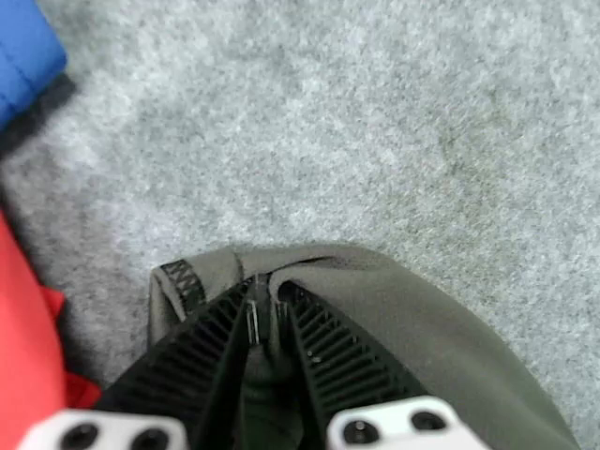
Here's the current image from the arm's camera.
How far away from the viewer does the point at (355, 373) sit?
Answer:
It's 3.5 in away.
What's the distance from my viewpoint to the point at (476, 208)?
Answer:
Roughly 5.4 in from the viewpoint.
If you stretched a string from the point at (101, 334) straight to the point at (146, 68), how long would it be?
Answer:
About 2.9 in.
